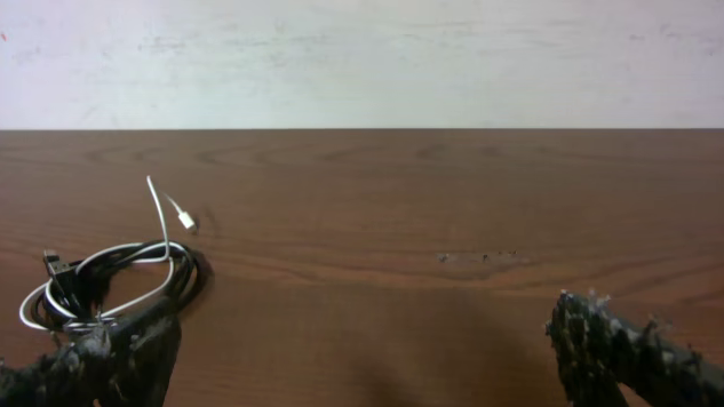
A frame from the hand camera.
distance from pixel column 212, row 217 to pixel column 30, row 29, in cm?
Roughly 50.3 cm.
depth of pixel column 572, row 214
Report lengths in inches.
That's 15.5 in.
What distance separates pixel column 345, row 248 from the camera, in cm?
Roughly 36.8 cm.
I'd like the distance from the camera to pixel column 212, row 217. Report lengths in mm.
Approximately 425 mm.
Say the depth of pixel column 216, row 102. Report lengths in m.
Pixel column 216, row 102 sits about 0.623 m away.
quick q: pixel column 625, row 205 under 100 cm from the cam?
Yes.
